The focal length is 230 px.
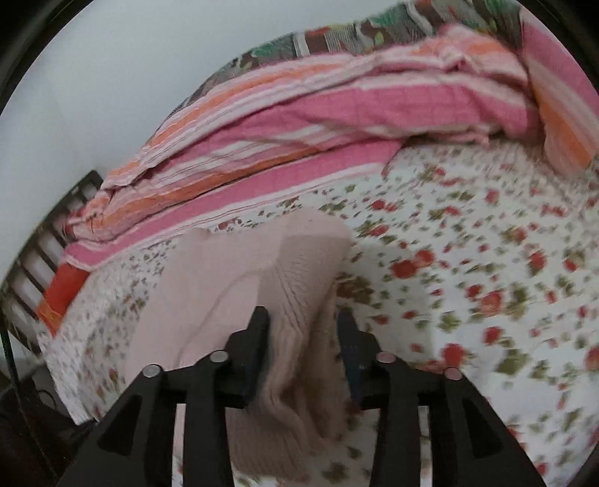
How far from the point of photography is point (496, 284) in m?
0.129

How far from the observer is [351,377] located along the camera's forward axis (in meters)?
0.074

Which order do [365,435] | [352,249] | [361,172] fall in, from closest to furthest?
1. [365,435]
2. [352,249]
3. [361,172]

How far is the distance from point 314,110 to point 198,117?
0.233 meters

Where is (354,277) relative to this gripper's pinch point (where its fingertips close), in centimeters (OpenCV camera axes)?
(4.2, -1.8, 6.7)

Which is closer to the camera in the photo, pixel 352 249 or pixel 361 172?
pixel 352 249

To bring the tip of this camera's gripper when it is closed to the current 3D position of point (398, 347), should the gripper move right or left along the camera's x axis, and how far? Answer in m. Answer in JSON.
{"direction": "right", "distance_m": 0.061}

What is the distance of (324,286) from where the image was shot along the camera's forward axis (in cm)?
13.5

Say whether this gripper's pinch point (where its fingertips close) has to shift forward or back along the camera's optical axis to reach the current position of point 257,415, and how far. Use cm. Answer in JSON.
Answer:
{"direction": "back", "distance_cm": 5.0}

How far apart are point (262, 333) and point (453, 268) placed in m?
0.154

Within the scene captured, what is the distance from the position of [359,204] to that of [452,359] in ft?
0.685

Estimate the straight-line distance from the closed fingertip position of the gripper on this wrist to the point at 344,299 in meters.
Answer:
0.062

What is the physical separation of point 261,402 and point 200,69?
0.781m

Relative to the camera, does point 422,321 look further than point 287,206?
No

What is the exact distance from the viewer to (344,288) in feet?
0.627

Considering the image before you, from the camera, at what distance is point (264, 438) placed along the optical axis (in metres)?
0.076

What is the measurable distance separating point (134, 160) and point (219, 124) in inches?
13.98

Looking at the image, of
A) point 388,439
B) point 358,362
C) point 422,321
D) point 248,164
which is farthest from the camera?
point 248,164

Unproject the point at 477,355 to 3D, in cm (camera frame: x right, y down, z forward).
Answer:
(10.8, 6.3, 10.3)

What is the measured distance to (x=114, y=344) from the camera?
0.820 feet

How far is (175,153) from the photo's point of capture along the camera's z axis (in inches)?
15.34

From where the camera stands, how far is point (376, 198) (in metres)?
0.272

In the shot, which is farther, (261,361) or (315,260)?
(315,260)

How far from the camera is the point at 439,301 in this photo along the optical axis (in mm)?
145

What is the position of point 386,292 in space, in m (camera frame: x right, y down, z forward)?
(0.065, 0.029, 0.171)

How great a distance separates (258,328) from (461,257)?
0.552ft

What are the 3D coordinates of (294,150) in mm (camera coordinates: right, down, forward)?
(-16, -180, 366)
